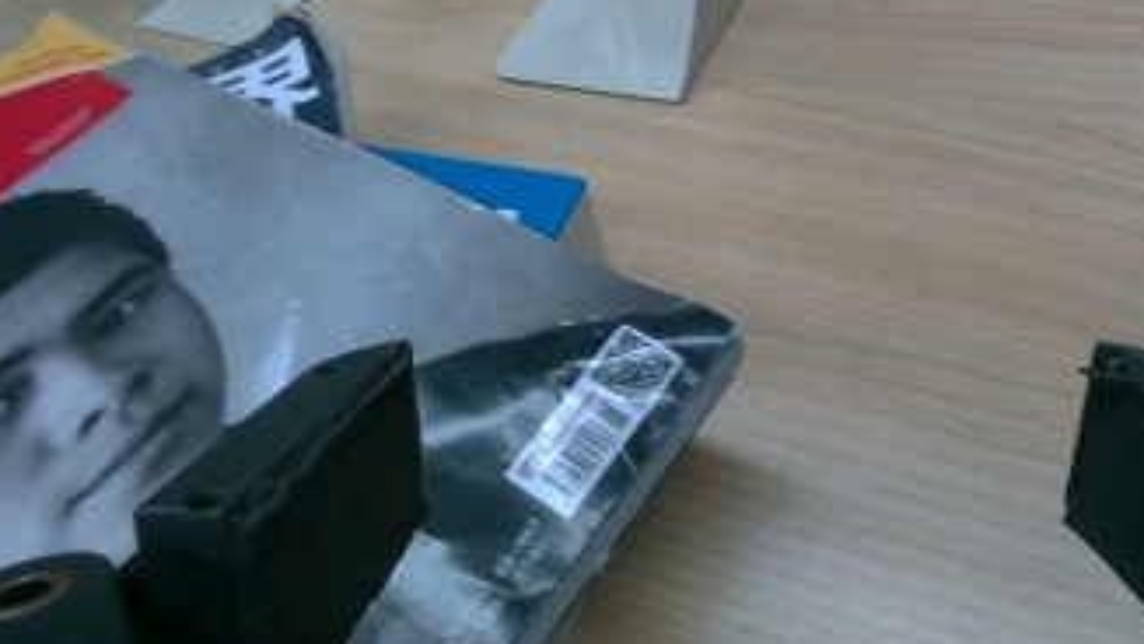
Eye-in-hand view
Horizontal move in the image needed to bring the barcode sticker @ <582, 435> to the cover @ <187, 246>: left.
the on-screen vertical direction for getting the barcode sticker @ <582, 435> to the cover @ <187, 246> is up
